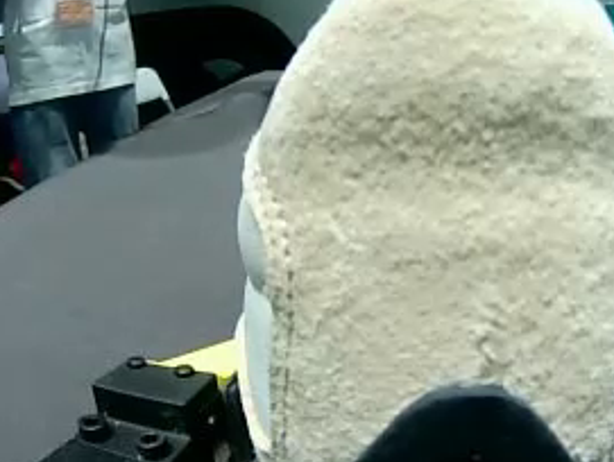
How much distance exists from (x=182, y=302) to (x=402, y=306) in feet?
0.572

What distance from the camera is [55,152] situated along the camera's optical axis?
3.425ft

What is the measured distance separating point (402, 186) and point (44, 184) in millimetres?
422

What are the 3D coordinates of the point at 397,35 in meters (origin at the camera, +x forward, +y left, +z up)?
(0.053, -0.010, 0.023)

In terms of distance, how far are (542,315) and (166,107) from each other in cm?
193.4

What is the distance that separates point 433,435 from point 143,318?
0.583 ft

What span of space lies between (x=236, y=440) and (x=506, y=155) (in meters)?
0.077

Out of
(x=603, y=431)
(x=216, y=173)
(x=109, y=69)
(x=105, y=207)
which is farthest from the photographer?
(x=109, y=69)

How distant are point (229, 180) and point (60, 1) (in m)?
0.890

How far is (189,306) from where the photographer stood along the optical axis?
0.696ft

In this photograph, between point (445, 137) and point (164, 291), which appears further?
point (164, 291)

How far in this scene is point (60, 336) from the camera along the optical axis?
0.193 m

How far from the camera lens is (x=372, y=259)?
0.192 ft

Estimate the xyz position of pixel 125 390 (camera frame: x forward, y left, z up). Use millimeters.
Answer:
(80, 34, -29)

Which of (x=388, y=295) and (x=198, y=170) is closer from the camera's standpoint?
(x=388, y=295)

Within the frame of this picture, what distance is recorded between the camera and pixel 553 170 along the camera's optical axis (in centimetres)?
5.2

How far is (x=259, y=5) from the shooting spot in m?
2.448

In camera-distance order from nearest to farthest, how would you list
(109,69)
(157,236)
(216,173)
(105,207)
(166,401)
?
(166,401)
(157,236)
(105,207)
(216,173)
(109,69)

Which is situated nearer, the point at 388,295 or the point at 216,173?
the point at 388,295

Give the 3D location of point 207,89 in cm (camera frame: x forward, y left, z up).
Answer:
(264.5, 59.9, 78.2)

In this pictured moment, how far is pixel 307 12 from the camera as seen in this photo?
241.1 centimetres

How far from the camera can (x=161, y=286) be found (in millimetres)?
229

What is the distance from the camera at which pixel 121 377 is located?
85 millimetres
